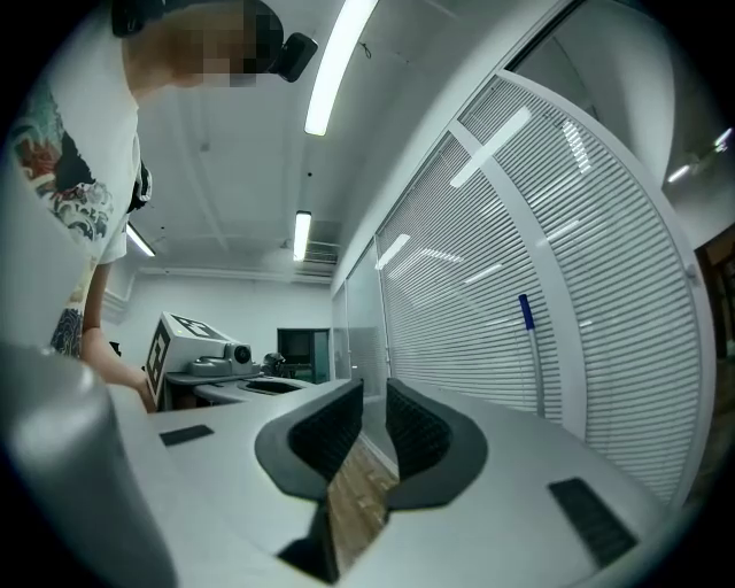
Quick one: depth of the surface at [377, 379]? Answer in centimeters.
Approximately 173.8 cm.

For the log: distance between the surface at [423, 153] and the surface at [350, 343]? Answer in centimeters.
Estimated: 250.6 cm.

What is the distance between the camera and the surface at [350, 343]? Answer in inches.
Depth: 102.5 in.

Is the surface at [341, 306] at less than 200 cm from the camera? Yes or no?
no

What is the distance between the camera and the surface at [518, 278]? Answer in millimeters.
It's about 581 mm away.

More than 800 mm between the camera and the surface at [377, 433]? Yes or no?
yes

